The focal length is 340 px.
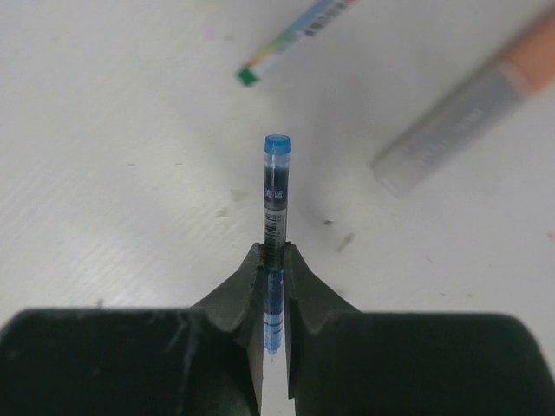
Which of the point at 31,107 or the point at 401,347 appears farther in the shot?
the point at 31,107

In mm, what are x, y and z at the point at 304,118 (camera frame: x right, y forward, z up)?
(14, 177, 48)

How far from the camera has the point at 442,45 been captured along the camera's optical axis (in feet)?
0.533

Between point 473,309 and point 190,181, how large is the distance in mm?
189

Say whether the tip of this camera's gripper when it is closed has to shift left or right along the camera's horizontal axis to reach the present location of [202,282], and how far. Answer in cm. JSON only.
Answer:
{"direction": "left", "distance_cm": 4.6}

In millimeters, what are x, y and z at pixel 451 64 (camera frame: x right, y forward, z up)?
(85, 165, 72)

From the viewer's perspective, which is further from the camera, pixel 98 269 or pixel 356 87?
pixel 98 269

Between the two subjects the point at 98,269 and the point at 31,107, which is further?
the point at 98,269

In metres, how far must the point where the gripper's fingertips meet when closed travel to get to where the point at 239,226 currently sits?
0.054

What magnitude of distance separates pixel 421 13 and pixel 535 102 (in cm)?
7.4

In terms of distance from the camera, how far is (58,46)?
171 mm

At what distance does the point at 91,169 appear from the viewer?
19.1 centimetres

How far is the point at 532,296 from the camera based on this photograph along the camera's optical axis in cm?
20.4

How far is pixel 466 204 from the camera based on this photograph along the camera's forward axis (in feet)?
0.614

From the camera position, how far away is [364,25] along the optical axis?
16.1 centimetres

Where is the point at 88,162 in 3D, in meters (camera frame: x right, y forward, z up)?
(-0.108, 0.190, 0.027)

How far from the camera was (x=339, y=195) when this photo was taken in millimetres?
189

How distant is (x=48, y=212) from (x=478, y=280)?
0.859 feet

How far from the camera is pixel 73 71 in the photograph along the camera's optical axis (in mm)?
175

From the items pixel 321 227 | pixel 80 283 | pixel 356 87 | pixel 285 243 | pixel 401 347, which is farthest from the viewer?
pixel 80 283

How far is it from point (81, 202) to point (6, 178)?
4.5cm

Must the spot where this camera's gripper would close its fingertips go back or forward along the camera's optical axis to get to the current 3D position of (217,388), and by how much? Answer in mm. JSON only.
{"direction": "back", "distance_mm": 101}

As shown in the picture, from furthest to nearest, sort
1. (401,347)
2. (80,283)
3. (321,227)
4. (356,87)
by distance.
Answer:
(80,283) → (321,227) → (356,87) → (401,347)

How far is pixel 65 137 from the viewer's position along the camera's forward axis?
18.6 centimetres

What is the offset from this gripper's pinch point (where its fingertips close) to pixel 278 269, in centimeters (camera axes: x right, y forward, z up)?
(0.1, -0.8, -0.7)

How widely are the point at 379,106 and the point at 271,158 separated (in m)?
0.081

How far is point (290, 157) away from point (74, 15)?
129 mm
